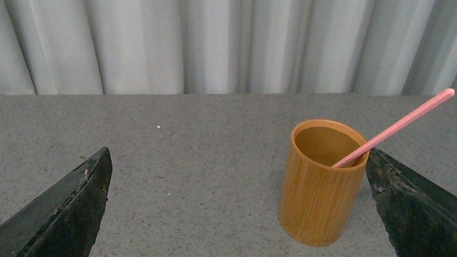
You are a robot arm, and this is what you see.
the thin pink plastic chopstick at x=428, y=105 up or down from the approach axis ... down
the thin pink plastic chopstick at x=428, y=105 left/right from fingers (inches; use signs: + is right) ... 7.5
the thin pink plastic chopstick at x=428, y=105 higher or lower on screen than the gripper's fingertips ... higher
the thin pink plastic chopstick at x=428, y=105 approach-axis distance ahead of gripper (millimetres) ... 157
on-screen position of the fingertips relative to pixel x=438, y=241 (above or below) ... above
